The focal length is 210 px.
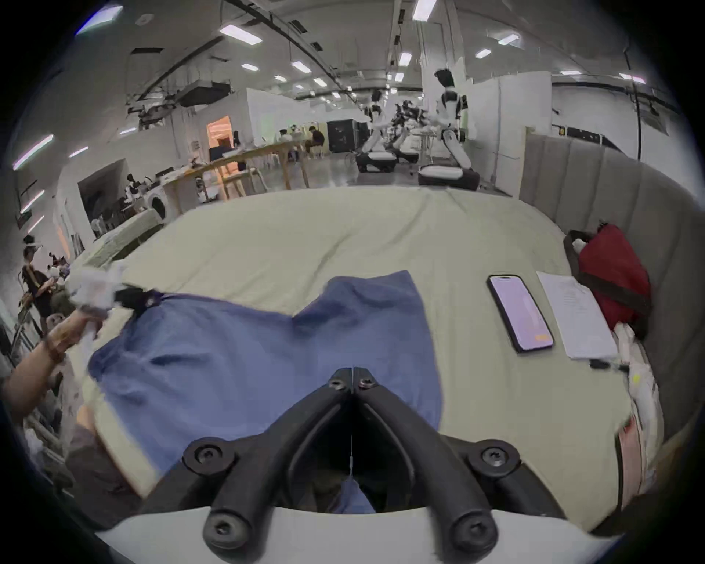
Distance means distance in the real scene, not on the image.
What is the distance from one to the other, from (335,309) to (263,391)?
14.6 centimetres

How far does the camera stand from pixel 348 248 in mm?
450

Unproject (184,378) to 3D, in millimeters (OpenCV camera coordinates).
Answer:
(-237, 136, 209)

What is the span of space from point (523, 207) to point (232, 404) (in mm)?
1043

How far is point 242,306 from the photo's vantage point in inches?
12.57

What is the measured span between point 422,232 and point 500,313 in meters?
0.284

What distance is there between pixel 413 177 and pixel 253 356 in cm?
338.9

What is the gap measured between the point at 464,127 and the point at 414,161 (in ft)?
5.996

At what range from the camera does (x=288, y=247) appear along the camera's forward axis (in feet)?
1.565

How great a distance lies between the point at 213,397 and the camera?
0.637 ft

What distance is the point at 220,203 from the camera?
1050mm

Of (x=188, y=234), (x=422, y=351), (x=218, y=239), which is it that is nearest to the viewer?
(x=422, y=351)

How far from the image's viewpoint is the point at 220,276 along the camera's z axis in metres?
0.408

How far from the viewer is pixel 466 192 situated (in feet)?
2.620

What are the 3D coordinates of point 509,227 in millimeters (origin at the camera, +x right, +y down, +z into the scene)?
(464, -163, 490)

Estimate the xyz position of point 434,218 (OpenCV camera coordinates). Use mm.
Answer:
(238, -186, 558)

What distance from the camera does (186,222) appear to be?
870 mm

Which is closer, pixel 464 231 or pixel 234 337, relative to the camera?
pixel 234 337

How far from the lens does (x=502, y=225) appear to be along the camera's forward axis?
505 mm

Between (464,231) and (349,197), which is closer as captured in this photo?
(464,231)

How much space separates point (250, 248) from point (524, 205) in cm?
103.9

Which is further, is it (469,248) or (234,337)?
(469,248)

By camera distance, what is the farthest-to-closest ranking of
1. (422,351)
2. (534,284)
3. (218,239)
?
1. (218,239)
2. (534,284)
3. (422,351)
